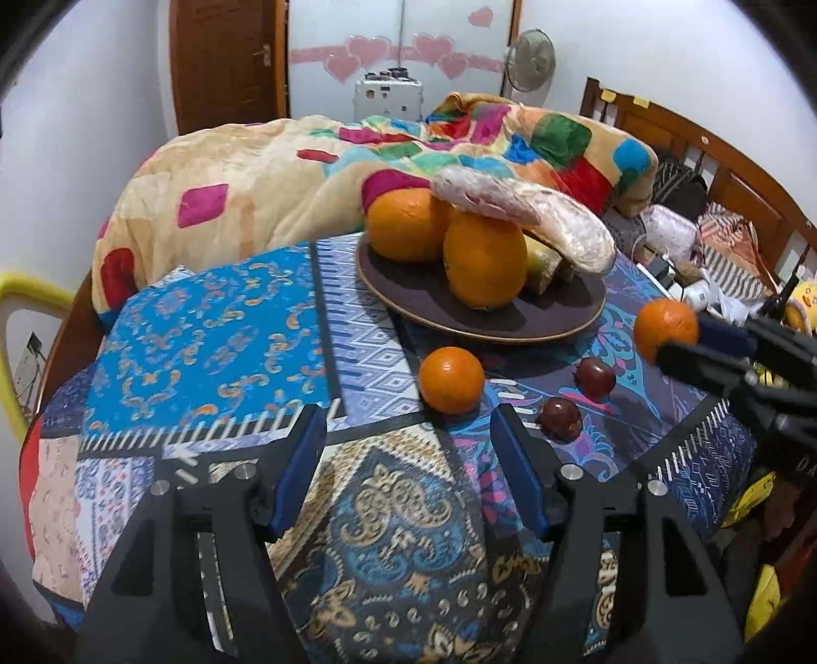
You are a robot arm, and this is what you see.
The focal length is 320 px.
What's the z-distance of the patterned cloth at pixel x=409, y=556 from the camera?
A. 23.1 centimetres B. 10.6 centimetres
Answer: B
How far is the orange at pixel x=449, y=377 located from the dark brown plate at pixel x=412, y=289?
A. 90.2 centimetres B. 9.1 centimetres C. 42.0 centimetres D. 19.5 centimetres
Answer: B
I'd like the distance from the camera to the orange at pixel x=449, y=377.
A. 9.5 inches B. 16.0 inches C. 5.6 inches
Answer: C
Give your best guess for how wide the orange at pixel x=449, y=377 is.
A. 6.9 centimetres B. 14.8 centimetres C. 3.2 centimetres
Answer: C
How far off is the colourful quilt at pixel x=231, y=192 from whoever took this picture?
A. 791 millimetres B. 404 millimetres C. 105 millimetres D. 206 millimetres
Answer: B
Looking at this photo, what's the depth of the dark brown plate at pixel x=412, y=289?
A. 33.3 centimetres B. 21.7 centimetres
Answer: B
